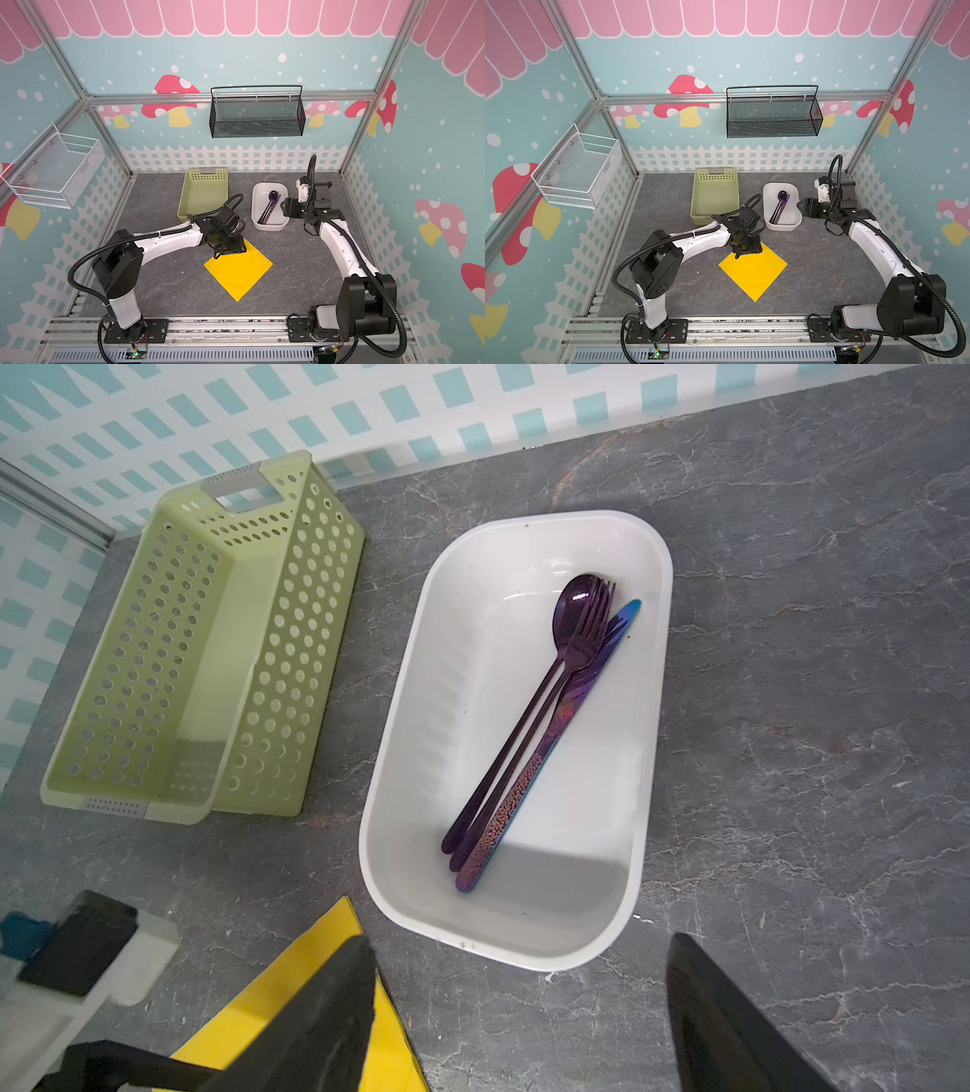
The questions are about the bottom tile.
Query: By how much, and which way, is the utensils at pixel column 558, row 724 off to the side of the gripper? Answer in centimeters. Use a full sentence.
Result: For the fingers to line up with the utensils at pixel column 558, row 724, the hand should shift 3.0 centimeters to the right.
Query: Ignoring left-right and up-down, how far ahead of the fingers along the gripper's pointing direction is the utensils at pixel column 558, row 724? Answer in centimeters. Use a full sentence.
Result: The axial distance from the jaws to the utensils at pixel column 558, row 724 is 20.0 centimeters.
